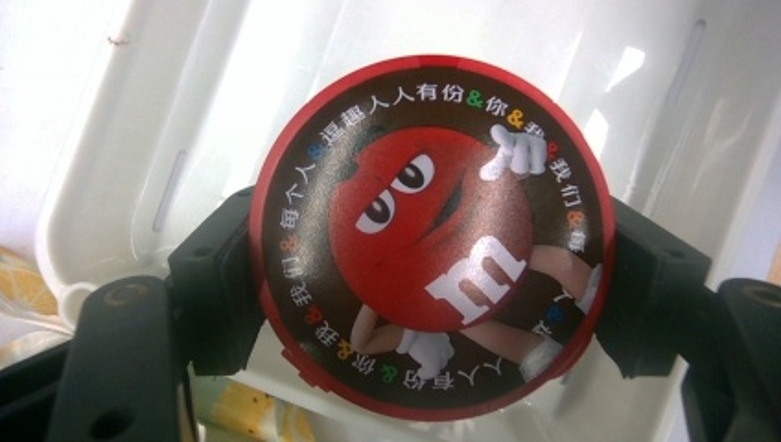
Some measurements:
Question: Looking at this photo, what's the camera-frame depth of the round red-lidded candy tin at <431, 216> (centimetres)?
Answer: Somewhere near 7.9 cm.

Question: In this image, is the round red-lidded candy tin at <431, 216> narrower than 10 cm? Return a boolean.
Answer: true

